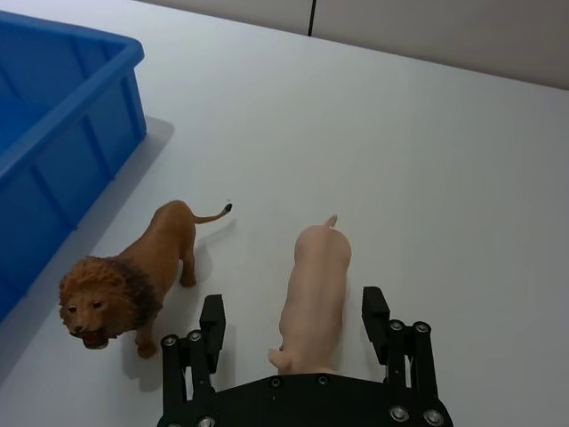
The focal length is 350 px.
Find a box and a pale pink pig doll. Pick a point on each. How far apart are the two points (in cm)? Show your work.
Box: at (63, 132), depth ≈ 18.5 cm
Pale pink pig doll: at (316, 284), depth ≈ 17.0 cm
Offset in the image plane ≈ 15.4 cm
Depth offset = 18.5 − 17.0 = 1.5 cm
Distance = √(offset in the image plane² + depth offset²) = √(15.4² + 1.5²) = 15.5 cm
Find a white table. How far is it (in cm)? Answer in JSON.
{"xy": [444, 159], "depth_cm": 30.8}
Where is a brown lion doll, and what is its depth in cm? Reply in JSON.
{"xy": [132, 270], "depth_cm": 13.6}
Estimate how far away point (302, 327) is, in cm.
15.6
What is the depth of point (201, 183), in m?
0.26
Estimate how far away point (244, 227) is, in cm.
23.9
